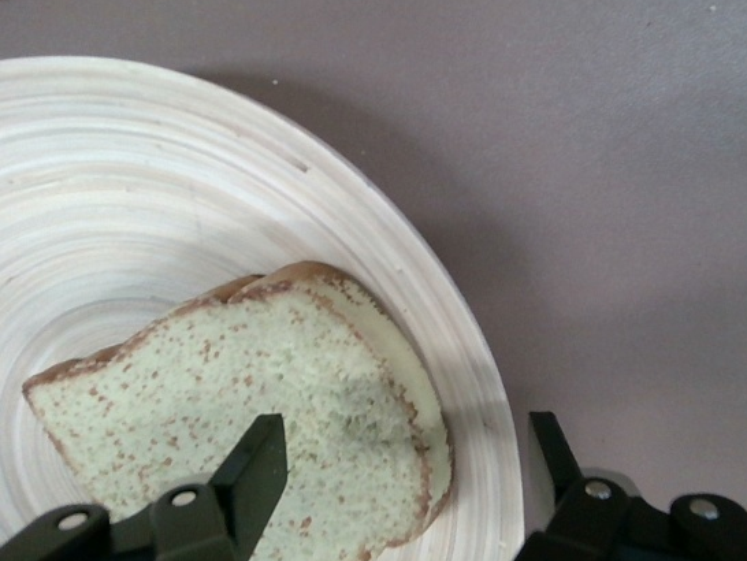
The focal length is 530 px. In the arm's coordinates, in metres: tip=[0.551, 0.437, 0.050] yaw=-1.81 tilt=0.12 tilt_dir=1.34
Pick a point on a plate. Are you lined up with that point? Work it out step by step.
Plate: at (153, 188)
Where the gripper would land: (406, 431)
Offset right in the image ≈ -0.091 m
Offset up in the image ≈ 0.075 m
Image right, in the arm's axes = (cos(yaw), sin(yaw)) = (cos(-1.81), sin(-1.81)) = (-0.237, -0.972)
Image up, in the arm's axes = (-sin(yaw), cos(yaw)) = (0.972, -0.237)
Move = offset right · image right + offset up · image up = -0.091 · (-0.237, -0.972) + 0.075 · (0.972, -0.237) = (0.094, 0.071) m
Goal = tip + move = (0.551, 0.437) + (0.094, 0.071) = (0.645, 0.508) m
Length of the move = √(0.094² + 0.071²) = 0.118 m
Lined up (within 0.02 m)? 0.118 ≥ 0.02, so no
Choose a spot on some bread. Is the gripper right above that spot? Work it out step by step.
Bread: at (296, 342)
Where the gripper would land: (406, 431)
Offset right in the image ≈ -0.035 m
Offset up in the image ≈ 0.026 m
Image right, in the arm's axes = (cos(yaw), sin(yaw)) = (cos(-1.81), sin(-1.81)) = (-0.237, -0.972)
Image up, in the arm's axes = (-sin(yaw), cos(yaw)) = (0.972, -0.237)
Move = offset right · image right + offset up · image up = -0.035 · (-0.237, -0.972) + 0.026 · (0.972, -0.237) = (0.034, 0.028) m
Goal = tip + move = (0.551, 0.437) + (0.034, 0.028) = (0.585, 0.465) m
Length of the move = √(0.034² + 0.028²) = 0.044 m
Lined up (within 0.02 m)? 0.044 ≥ 0.02, so no
